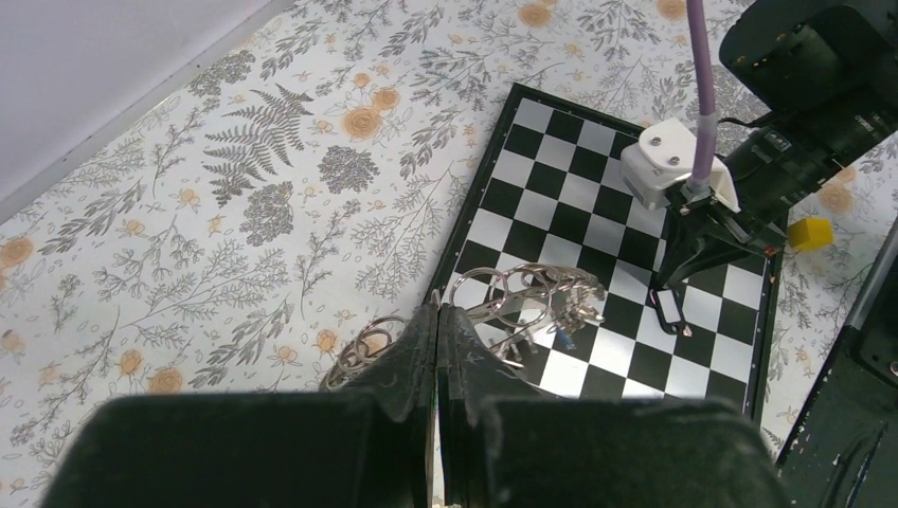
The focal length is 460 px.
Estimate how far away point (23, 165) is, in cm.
45.1
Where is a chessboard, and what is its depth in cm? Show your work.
Location: (553, 212)
Opposite edges: (462, 205), (769, 331)
Size in the image = √((769 - 462)² + (331 - 205)²) = 332 px
True size ≈ 31.3 cm
Depth = focal length × true size / size in the image = 460 × 31.3 / 332 = 43.4 cm
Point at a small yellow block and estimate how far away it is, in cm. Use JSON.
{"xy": [809, 233], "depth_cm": 45.7}
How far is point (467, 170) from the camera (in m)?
0.486
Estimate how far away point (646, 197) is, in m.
0.291
